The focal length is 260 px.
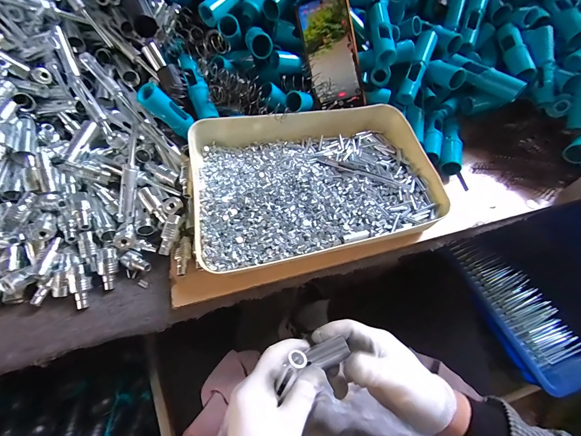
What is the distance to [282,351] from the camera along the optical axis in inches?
10.54

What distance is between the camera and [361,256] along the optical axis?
0.357 m

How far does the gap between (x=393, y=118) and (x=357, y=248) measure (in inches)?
8.92

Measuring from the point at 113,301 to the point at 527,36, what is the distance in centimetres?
72.0

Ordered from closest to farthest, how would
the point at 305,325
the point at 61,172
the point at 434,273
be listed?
the point at 61,172 < the point at 434,273 < the point at 305,325

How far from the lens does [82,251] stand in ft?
1.074

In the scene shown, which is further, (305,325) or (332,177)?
(305,325)

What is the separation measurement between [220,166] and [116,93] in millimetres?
197

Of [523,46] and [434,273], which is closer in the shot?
[523,46]

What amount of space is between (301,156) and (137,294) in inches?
11.69

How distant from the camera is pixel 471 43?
0.443 metres

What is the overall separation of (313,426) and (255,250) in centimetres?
25.7

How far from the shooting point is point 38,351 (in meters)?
0.295

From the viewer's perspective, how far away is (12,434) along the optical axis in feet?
1.204

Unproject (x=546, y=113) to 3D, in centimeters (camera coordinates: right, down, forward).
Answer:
(41.2, -16.8, 42.0)

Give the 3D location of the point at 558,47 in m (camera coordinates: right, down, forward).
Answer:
(0.420, -0.266, 0.408)

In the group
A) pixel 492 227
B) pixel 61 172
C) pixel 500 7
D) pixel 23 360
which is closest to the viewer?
pixel 23 360

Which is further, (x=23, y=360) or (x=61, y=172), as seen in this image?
(x=61, y=172)

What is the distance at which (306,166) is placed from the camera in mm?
389

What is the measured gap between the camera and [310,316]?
73.0cm

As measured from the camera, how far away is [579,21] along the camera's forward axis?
397 millimetres

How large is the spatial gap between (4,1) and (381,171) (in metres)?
0.571

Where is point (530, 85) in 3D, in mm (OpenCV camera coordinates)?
(366, -202, 397)
